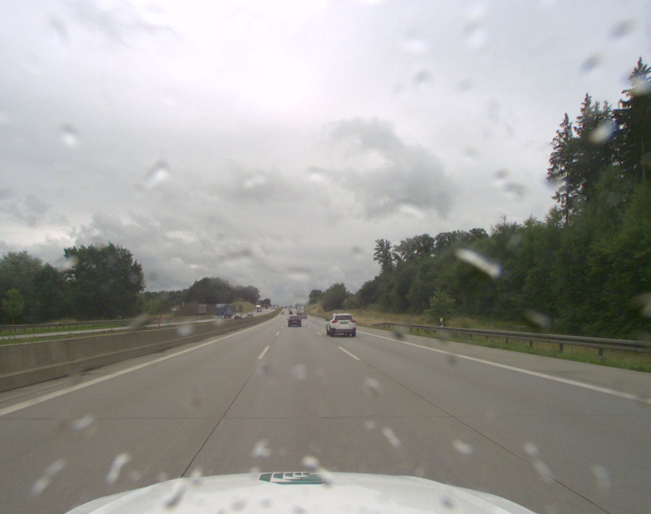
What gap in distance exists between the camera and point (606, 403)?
7.21m

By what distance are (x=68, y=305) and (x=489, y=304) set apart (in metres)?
63.3

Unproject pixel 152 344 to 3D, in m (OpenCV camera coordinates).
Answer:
(-7.66, 3.77, 17.45)

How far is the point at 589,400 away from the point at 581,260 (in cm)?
4280

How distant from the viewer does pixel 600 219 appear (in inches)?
1786

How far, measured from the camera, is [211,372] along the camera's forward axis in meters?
10.8

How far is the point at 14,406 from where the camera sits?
255 inches

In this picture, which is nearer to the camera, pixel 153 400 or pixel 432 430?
pixel 432 430

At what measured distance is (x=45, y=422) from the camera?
545 centimetres

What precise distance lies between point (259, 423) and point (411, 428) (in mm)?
2089

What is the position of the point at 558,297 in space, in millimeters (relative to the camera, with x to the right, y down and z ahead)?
(24926, 4586, 47725)

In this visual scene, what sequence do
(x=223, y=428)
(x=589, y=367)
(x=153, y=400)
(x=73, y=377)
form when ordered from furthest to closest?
(x=589, y=367) → (x=73, y=377) → (x=153, y=400) → (x=223, y=428)

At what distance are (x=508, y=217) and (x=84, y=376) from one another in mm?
58266

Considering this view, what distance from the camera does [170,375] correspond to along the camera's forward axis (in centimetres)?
1031

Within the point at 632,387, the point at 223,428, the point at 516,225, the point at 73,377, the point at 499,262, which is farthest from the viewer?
the point at 516,225

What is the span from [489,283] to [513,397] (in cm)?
5432

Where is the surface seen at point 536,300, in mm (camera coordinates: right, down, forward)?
(23395, 5164, 49185)

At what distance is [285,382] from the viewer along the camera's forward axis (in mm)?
9235

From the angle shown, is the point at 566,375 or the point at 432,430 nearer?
the point at 432,430

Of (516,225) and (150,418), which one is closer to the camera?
(150,418)

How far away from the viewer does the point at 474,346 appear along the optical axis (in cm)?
1938

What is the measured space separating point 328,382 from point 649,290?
38.4 metres

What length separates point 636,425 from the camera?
18.9 feet
